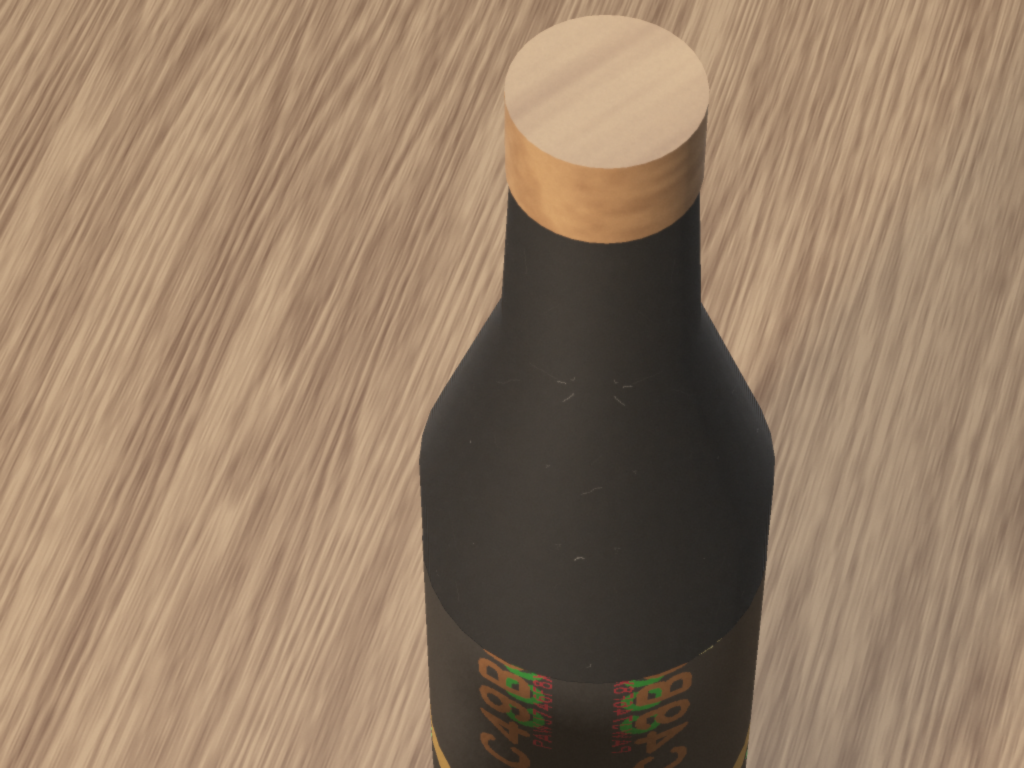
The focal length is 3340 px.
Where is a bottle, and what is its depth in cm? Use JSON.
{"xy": [597, 441], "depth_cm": 52.7}
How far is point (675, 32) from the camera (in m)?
0.81
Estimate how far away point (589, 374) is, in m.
0.52
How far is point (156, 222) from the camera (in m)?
0.77
